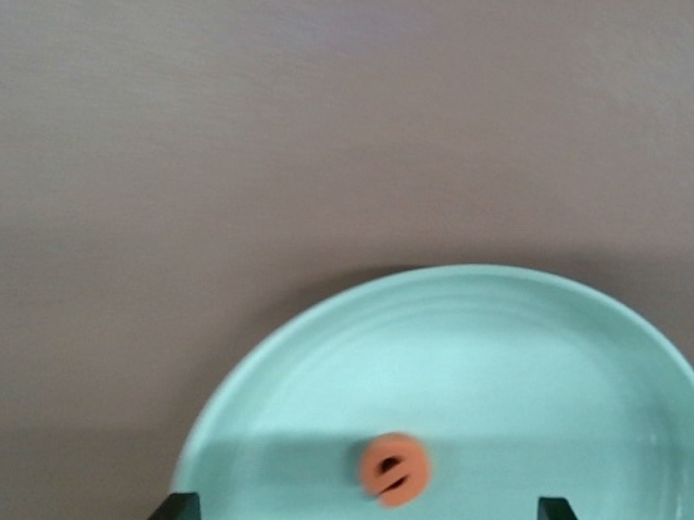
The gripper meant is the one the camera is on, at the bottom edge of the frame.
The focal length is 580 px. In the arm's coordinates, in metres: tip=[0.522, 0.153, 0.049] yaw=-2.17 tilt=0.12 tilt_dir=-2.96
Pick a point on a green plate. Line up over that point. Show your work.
Green plate: pixel (527, 344)
Spot straight below the gripper: (369, 438)
Offset right in the image ≈ 0.058 m
Offset up in the image ≈ 0.034 m
Image right, in the arm's axes = (cos(yaw), sin(yaw)) = (cos(-2.17), sin(-2.17)) = (-0.564, -0.826)
Image up, in the arm's axes = (-sin(yaw), cos(yaw)) = (0.826, -0.564)
Move = offset right * image right + offset up * image up = 0.058 * (-0.564, -0.826) + 0.034 * (0.826, -0.564) = (-0.005, -0.067) m
Target = tip + move = (0.522, 0.153) + (-0.005, -0.067) = (0.517, 0.086) m
Distance to move = sqrt((-0.005)^2 + (-0.067)^2) = 0.067 m
Already lined up (within 0.02 m)? 0.067 >= 0.02, so no
